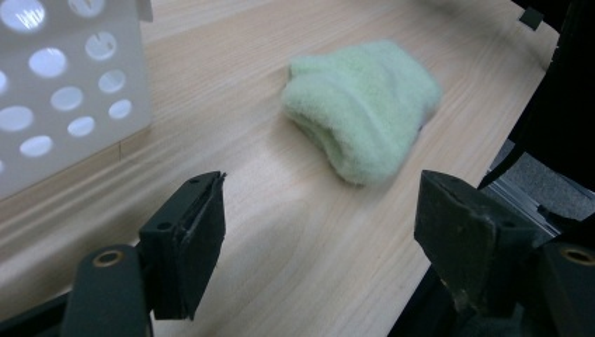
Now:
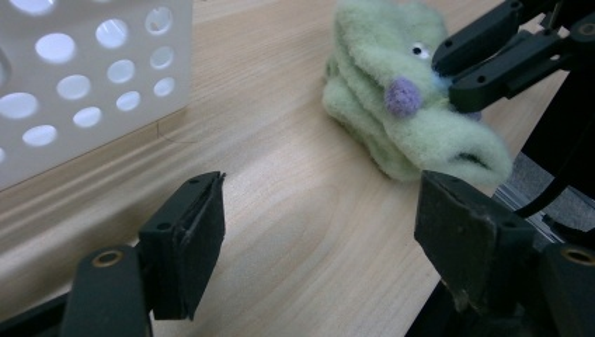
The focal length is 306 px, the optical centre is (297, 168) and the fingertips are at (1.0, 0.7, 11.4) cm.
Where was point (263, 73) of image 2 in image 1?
[232, 86]
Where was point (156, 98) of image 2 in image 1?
[113, 121]
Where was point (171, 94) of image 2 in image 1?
[130, 116]
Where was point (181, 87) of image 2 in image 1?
[141, 108]
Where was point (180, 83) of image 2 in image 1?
[138, 104]
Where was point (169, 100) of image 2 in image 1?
[128, 121]
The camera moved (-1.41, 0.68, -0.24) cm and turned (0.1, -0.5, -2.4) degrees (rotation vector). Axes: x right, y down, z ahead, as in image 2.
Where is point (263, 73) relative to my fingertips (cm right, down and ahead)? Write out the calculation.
Match in image 1: (232, 86)
Lens distortion: small
With the camera's turn undone = (232, 86) rotated by (-0.1, 0.5, 2.4) degrees = (238, 84)
Shift in x = 238 - 263 = -25 px
Pixels from centre = 238 - 297 = -59 px
Depth = (focal length · move right - pixels from centre · move ahead) / shift = (306 · (-1.41) - (-59) · (-0.24)) / (-25) = (-431.46 - 14.16) / (-25) = -445.62 / (-25) = 17.8 cm
Right of the camera = (x - centre x) · depth / focal length = (263 - 297) · 17.8 / 306 = -2.0 cm
Down from the camera = (y - centre y) · depth / focal length = (73 - 168) · 17.8 / 306 = -5.5 cm
Offset = (right, down, depth) - fingertips = (-2.0, -5.5, 17.8) - (1.0, 0.7, 11.4) = (-3.0, -6.2, 6.4) cm
Would closing now pinch that exact spot? no
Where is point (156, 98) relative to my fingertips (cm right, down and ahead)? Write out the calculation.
Match in image 1: (113, 121)
Lens distortion: small
With the camera's turn undone = (113, 121) rotated by (-0.1, 0.5, 2.4) degrees = (119, 114)
Shift in x = 119 - 156 = -37 px
Pixels from centre = 119 - 297 = -178 px
Depth = (focal length · move right - pixels from centre · move ahead) / shift = (306 · (-1.41) - (-178) · (-0.24)) / (-37) = (-431.46 - 42.72) / (-37) = -474.18 / (-37) = 12.8 cm
Right of the camera = (x - centre x) · depth / focal length = (156 - 297) · 12.8 / 306 = -5.9 cm
Down from the camera = (y - centre y) · depth / focal length = (98 - 168) · 12.8 / 306 = -2.9 cm
Offset = (right, down, depth) - fingertips = (-5.9, -2.9, 12.8) - (1.0, 0.7, 11.4) = (-6.9, -3.6, 1.4) cm
Would closing now pinch that exact spot? no
